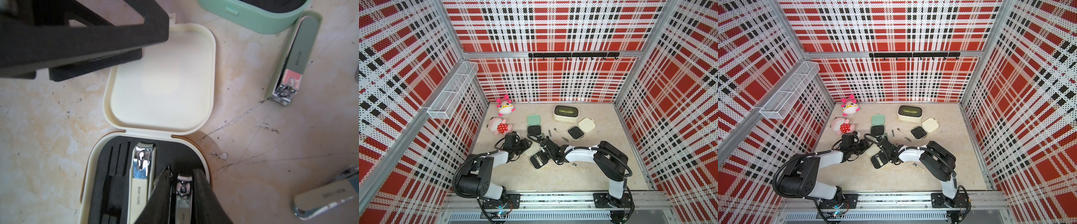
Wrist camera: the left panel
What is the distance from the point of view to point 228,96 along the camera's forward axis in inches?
4.68

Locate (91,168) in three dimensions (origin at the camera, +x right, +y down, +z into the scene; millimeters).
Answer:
(-80, 49, 114)

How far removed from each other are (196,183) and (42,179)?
0.574ft

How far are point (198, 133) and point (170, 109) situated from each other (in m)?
0.034

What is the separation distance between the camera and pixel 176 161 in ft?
0.344

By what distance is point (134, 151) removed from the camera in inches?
4.06

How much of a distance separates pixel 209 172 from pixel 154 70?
107mm

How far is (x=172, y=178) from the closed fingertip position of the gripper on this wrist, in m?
0.008

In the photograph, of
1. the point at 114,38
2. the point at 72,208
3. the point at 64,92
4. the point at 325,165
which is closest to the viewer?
the point at 114,38

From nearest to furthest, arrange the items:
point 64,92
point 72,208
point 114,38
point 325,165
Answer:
point 114,38, point 325,165, point 72,208, point 64,92

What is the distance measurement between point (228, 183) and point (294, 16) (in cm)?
14.3

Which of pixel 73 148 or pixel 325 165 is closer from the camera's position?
pixel 325 165

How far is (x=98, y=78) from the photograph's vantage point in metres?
0.147

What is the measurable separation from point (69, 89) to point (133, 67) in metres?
0.086

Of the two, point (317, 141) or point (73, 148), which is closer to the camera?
point (317, 141)

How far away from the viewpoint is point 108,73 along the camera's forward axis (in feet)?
0.477

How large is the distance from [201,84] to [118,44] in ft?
0.260

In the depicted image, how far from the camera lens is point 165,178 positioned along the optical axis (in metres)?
0.090

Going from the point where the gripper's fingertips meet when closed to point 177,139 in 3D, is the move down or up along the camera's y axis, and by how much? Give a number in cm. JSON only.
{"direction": "up", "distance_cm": 2.8}

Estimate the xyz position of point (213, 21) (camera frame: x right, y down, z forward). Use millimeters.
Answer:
(37, -89, 134)

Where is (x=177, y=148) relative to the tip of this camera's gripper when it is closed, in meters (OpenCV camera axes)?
(-0.002, -0.021, 0.011)

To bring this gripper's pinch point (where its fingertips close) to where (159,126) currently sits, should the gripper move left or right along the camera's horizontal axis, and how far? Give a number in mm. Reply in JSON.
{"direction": "left", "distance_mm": 20}

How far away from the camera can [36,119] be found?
0.507 feet

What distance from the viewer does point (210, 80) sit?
12.3 cm

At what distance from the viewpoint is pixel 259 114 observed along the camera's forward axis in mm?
112

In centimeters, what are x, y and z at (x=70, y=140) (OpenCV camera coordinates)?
(-12.2, 3.1, 14.1)
